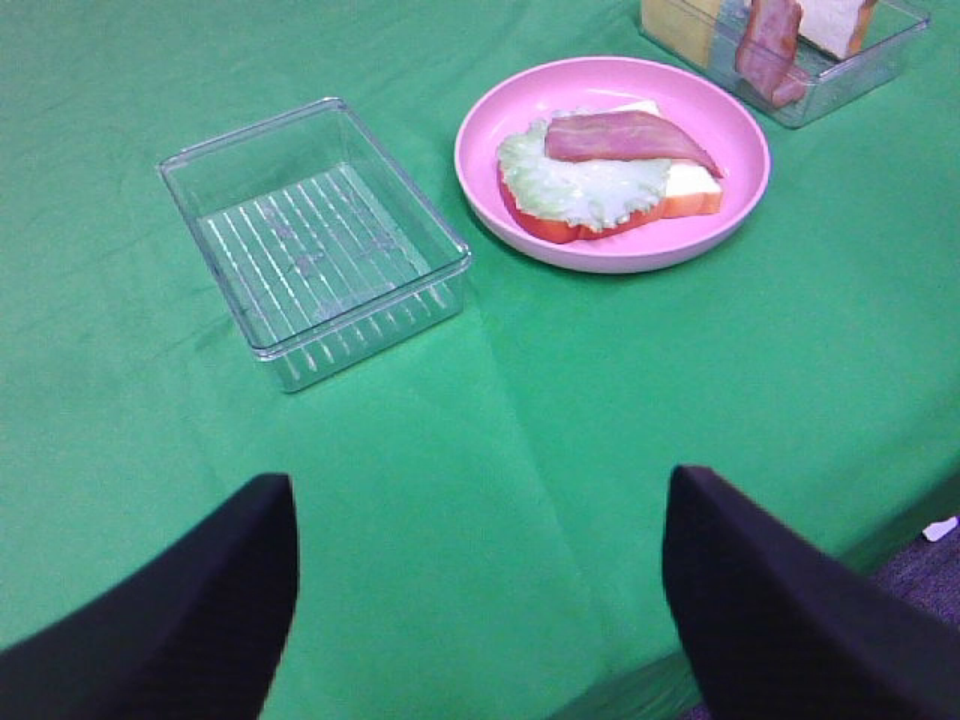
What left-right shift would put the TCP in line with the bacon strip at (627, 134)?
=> Roughly 10.9cm right.
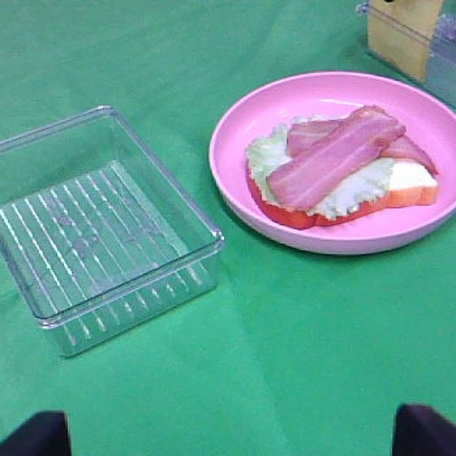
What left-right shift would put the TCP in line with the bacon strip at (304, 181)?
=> Roughly 6.3cm right.
